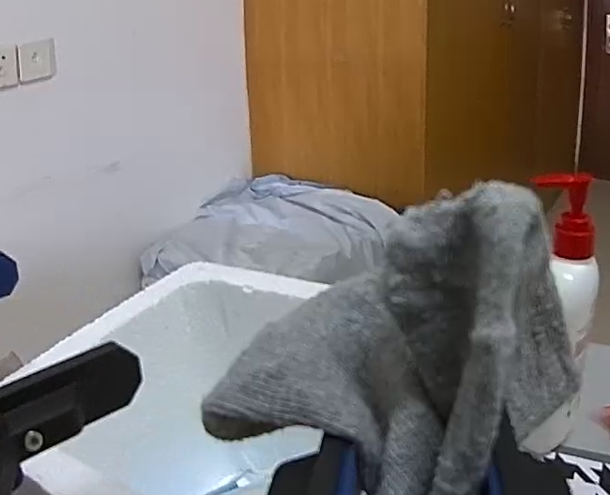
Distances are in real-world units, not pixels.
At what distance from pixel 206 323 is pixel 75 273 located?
112.1 cm

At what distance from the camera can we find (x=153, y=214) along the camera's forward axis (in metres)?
1.499

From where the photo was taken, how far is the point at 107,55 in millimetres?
1275

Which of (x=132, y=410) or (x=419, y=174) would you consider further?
(x=419, y=174)

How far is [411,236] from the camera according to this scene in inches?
3.84

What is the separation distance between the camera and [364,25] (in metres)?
1.421

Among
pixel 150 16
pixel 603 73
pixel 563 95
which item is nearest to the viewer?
pixel 150 16

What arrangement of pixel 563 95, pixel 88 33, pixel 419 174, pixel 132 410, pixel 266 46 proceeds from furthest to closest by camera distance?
1. pixel 563 95
2. pixel 266 46
3. pixel 419 174
4. pixel 88 33
5. pixel 132 410

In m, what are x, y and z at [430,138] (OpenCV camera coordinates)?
(0.323, -0.288, 1.464)

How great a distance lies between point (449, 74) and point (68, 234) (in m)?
1.081

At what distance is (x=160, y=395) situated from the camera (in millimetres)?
296

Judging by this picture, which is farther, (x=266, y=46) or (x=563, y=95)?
(x=563, y=95)

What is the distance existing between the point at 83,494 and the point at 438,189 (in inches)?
58.77

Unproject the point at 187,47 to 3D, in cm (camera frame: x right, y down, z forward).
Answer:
(-33.4, -53.6, 147.7)

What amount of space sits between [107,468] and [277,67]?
149.7 cm

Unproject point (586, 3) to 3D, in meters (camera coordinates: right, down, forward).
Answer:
(1.732, -1.605, 3.132)

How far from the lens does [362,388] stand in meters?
0.106

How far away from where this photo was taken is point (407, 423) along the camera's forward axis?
10.0 centimetres

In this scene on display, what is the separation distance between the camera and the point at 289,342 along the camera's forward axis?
4.47 inches

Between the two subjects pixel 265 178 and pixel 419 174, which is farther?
pixel 265 178

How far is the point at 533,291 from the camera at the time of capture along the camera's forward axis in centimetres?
9.8

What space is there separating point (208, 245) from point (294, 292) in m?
1.164

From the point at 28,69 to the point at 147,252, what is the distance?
1.847ft
